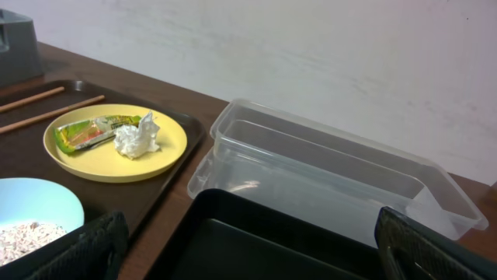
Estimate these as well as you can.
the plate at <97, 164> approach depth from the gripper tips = 8 inches.
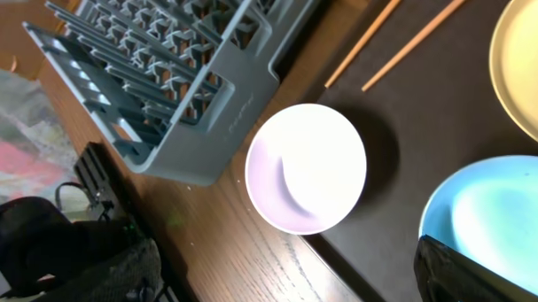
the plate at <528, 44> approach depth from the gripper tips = 7 inches.
